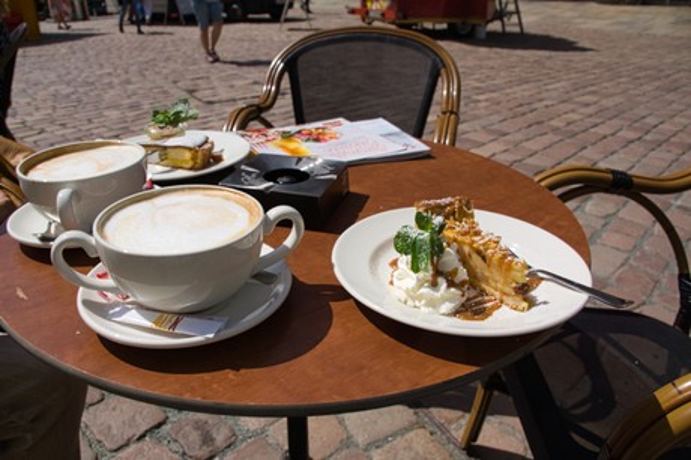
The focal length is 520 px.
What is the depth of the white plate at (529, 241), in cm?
49.9
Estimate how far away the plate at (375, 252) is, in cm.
49.9
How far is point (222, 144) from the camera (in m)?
0.747
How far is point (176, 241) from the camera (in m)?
0.404
